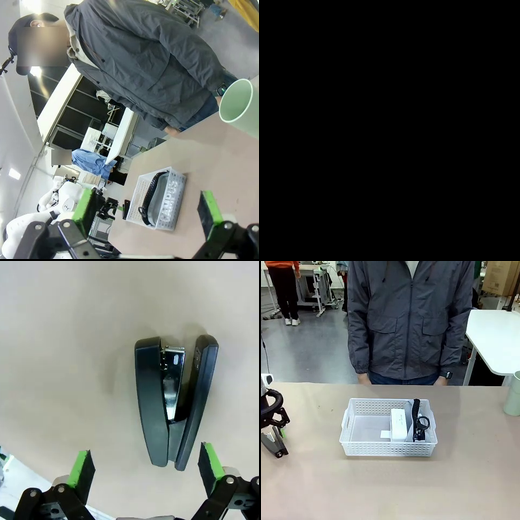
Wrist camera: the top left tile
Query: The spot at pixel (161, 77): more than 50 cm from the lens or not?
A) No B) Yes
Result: B
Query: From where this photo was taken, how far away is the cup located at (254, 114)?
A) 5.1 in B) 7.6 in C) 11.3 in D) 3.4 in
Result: C
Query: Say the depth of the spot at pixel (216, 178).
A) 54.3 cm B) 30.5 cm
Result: A
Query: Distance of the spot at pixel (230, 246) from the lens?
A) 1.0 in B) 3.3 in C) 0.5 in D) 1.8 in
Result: B
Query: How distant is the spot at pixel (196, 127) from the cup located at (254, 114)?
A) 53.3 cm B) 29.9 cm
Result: A
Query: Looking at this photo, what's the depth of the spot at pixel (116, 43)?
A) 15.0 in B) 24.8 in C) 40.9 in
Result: B
